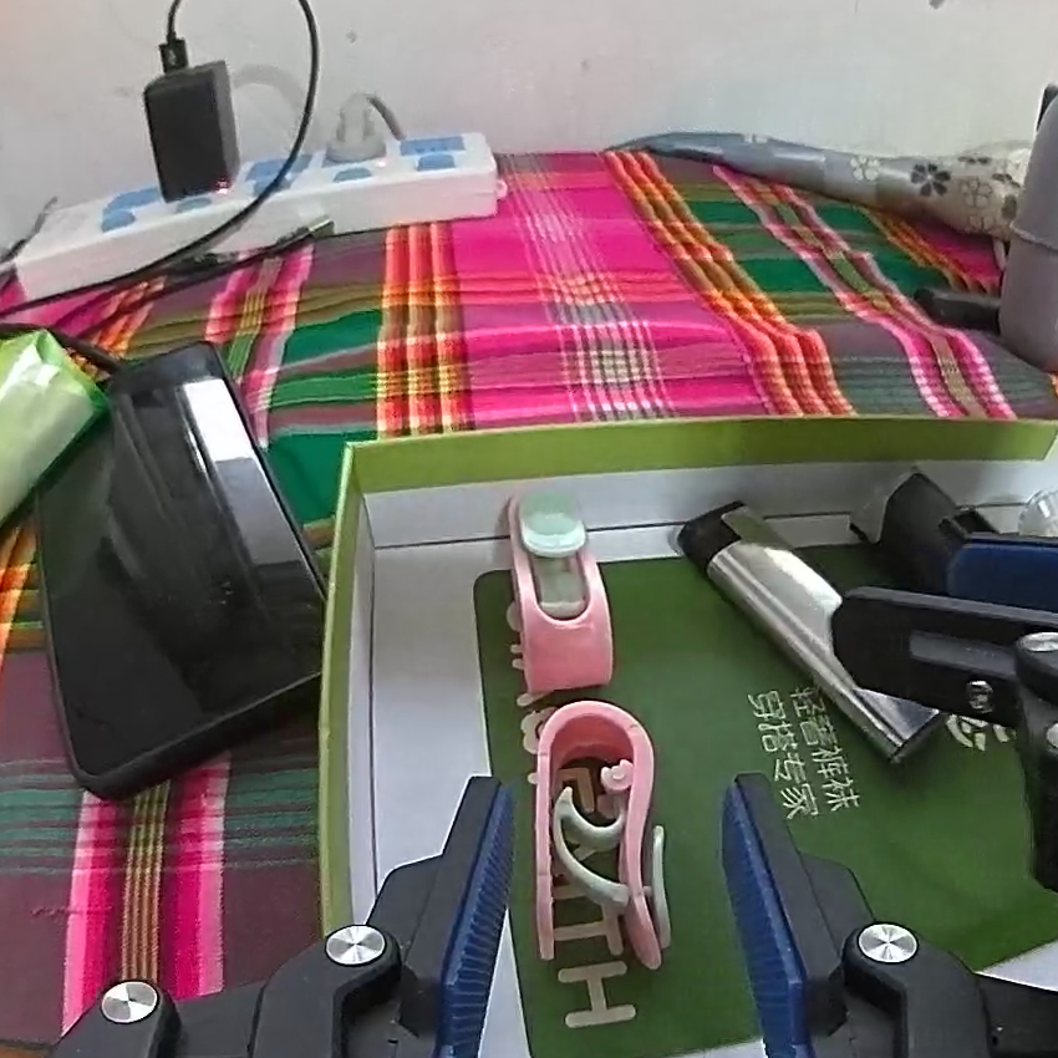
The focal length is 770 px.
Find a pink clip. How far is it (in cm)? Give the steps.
Pixel: (561, 599)
Endpoints: (516, 595), (602, 586)
Apparent span = √((602 - 516)² + (595 - 586)²) = 86 px
True span ≈ 1.8 cm
Depth = focal length × true span / apparent span = 770 × 1.8 / 86 = 16.1 cm
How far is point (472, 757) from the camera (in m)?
0.155
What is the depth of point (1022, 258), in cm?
25.9
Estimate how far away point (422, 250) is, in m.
0.306
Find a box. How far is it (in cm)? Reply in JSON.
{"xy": [416, 666], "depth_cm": 16.9}
